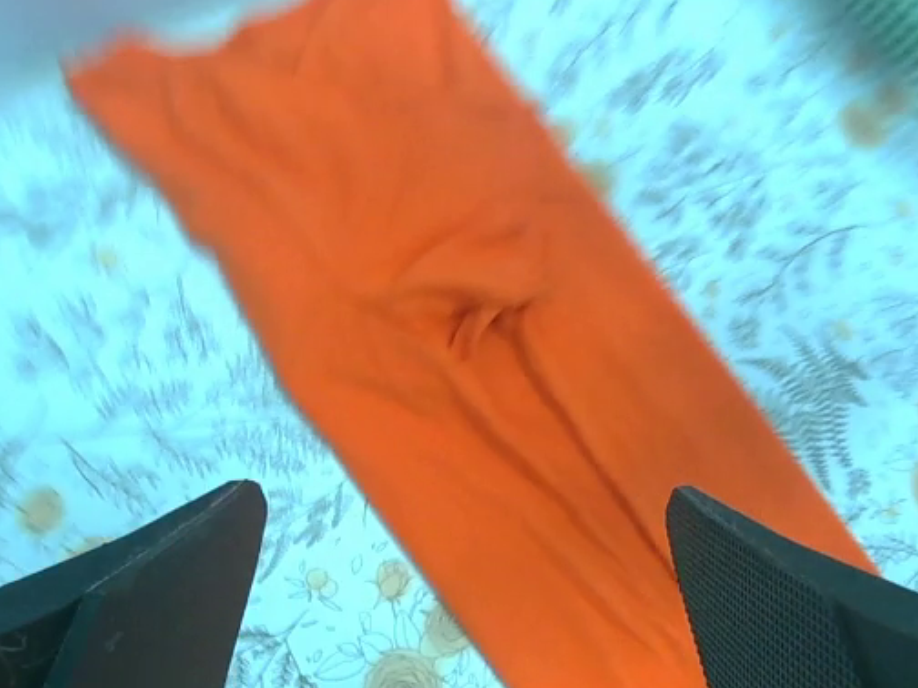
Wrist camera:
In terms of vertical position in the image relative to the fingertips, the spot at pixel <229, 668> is further down.
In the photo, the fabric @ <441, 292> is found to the left of the gripper.
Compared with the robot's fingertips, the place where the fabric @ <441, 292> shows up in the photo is higher.
